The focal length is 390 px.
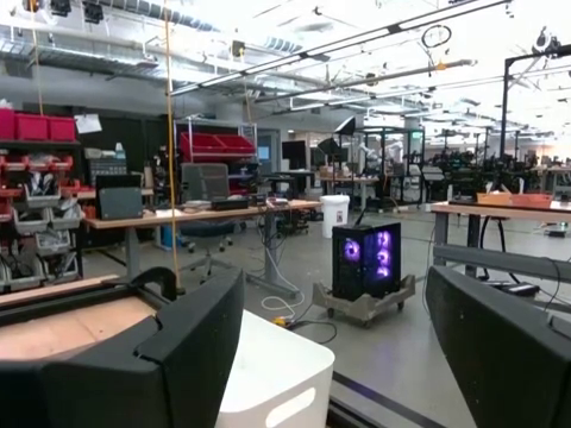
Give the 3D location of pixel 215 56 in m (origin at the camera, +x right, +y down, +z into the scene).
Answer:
(-0.814, -1.857, 4.559)

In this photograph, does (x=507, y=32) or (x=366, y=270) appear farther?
(x=507, y=32)

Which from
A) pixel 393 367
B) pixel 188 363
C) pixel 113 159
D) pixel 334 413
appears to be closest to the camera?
pixel 188 363

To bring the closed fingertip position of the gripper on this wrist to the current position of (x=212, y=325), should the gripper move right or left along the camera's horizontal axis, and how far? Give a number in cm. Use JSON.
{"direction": "left", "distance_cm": 2.8}

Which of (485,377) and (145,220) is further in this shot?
(145,220)

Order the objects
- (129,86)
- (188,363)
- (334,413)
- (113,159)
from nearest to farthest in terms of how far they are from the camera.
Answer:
1. (188,363)
2. (334,413)
3. (113,159)
4. (129,86)

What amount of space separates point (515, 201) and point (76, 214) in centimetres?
214.8

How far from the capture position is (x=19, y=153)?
168.8 centimetres

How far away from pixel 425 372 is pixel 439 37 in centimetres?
382.5

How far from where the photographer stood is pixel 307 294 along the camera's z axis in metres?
2.87

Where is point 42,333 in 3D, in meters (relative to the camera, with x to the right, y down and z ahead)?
(-0.390, 0.192, 0.625)

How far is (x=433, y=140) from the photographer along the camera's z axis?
502.3cm

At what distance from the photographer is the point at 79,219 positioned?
179.6 centimetres

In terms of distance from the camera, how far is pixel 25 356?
1.805ft

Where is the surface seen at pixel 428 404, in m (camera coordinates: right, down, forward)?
(0.601, 0.798, 1.580)

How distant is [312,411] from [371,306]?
206.6 centimetres

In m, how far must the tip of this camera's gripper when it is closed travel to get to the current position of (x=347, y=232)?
2.38

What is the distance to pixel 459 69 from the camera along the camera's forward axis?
481.3 centimetres

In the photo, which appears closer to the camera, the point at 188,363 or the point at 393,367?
the point at 188,363

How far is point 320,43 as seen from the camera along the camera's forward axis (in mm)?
4203

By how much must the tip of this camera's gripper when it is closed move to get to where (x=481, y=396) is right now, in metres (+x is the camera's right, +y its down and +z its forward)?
(0.027, 0.019, -0.030)

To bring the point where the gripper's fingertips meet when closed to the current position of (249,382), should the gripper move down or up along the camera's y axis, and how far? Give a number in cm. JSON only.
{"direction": "down", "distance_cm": 18.6}

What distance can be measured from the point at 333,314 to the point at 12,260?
69.97 inches

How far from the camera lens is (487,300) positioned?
0.08 metres

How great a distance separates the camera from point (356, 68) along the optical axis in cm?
498.0

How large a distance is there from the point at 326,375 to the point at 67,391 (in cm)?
35.4

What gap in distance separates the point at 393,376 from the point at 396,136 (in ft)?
12.42
